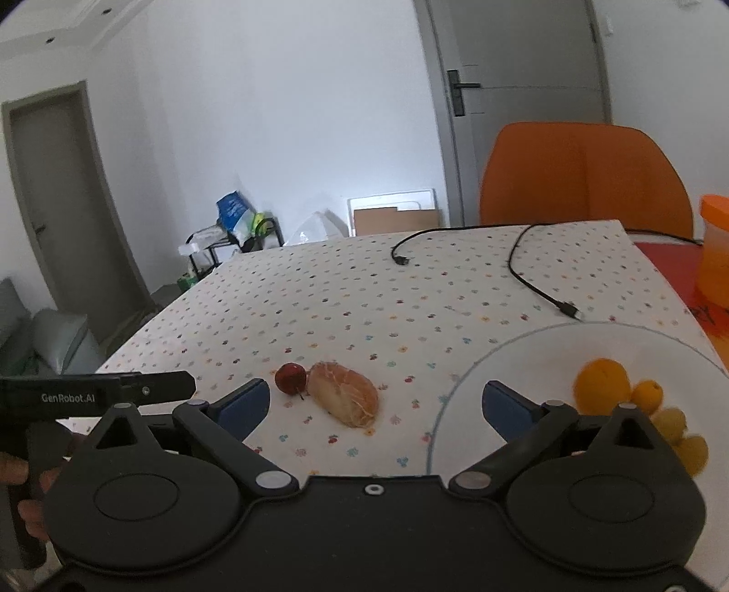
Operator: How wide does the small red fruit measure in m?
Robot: Somewhere near 0.027 metres.
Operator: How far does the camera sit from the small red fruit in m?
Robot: 0.262 metres, roughly.
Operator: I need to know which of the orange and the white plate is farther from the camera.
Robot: The white plate is further away.
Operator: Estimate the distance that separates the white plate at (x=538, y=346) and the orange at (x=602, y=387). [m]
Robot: I get 0.056 metres.
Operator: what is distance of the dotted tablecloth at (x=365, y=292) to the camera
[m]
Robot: Depth: 0.401 metres.
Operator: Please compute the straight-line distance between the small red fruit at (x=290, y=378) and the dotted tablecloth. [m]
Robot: Around 0.166 metres, point to point.
